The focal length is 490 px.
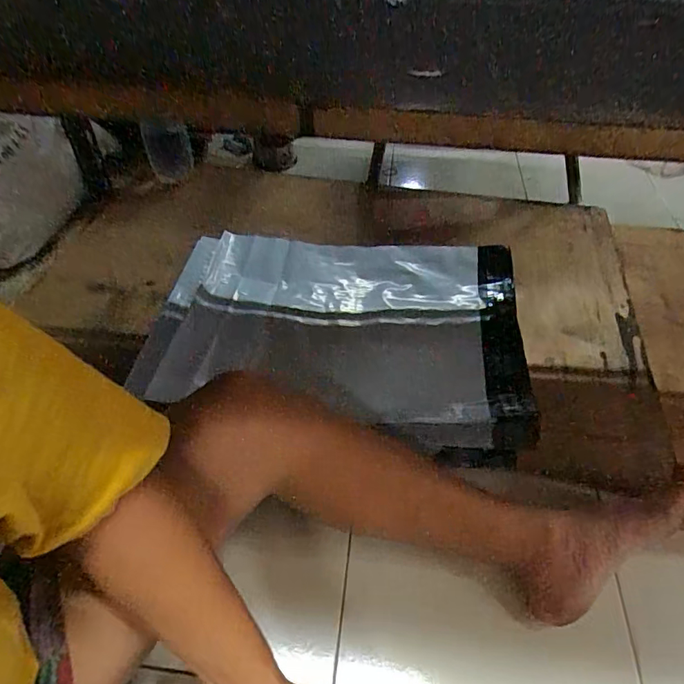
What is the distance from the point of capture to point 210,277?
749 millimetres

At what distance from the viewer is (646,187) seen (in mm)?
1029

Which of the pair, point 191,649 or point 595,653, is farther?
point 595,653

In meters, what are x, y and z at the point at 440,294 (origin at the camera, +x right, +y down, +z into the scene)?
(0.145, -0.070, 0.715)

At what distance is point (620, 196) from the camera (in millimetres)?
1055

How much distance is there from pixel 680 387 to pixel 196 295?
2.302ft

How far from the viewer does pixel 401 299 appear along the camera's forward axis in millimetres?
718

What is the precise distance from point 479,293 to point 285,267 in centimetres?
30.3

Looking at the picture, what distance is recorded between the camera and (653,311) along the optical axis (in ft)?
2.601

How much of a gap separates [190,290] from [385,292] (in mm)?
288

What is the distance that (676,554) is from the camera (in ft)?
1.776

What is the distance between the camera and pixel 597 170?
0.998 metres

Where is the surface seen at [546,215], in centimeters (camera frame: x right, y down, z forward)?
(40.1, -24.8, 95.1)

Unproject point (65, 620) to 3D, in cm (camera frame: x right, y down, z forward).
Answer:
(-20.8, 20.9, 36.5)

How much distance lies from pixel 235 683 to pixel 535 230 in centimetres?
85.6

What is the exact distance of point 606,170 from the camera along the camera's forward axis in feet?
3.261

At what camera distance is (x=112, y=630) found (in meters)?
0.380

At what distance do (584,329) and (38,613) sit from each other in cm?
73.3

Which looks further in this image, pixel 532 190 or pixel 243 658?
pixel 532 190

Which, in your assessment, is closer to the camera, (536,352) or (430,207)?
(536,352)

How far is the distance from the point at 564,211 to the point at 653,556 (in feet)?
2.196

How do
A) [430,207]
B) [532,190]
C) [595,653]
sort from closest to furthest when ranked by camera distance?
1. [595,653]
2. [430,207]
3. [532,190]

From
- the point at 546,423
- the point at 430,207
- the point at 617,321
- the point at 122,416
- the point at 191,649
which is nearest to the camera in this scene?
the point at 122,416
